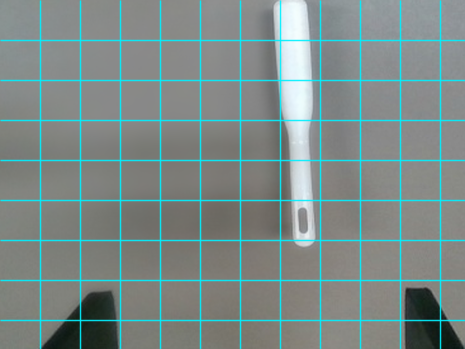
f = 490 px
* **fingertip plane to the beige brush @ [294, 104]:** 40.6 centimeters
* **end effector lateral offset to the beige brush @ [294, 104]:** Right by 1.6 centimeters
